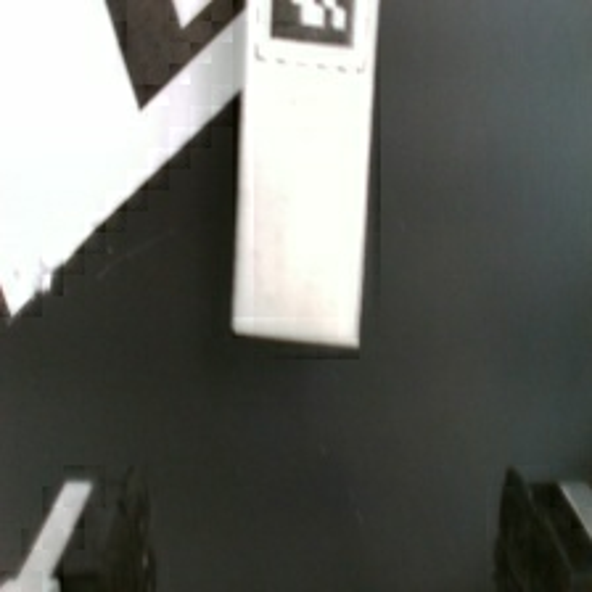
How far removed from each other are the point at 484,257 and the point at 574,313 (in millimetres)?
32

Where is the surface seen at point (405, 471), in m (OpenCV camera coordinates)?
(0.035, 0.034, 0.139)

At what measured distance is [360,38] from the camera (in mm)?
102

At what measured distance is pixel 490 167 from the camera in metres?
0.13

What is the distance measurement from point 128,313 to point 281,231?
5.9cm

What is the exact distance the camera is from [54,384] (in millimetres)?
133

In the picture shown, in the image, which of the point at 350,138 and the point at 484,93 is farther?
the point at 484,93

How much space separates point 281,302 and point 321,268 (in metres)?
0.01

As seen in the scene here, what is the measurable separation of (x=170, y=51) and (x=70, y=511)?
0.276ft

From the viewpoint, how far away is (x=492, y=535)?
0.14 meters

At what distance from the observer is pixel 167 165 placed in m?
0.13

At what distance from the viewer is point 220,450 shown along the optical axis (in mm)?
136

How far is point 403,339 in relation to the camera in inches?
5.37

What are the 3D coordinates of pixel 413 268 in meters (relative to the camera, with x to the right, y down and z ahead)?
(0.037, -0.004, 0.135)

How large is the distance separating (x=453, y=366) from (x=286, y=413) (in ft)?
0.18

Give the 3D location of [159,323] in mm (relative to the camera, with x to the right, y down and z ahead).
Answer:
(-45, 6, 133)

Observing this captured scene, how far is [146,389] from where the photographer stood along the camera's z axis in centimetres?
13.5

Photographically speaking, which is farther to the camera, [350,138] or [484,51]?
[484,51]

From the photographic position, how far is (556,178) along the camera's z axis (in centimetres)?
13.5

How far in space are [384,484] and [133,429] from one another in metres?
0.08
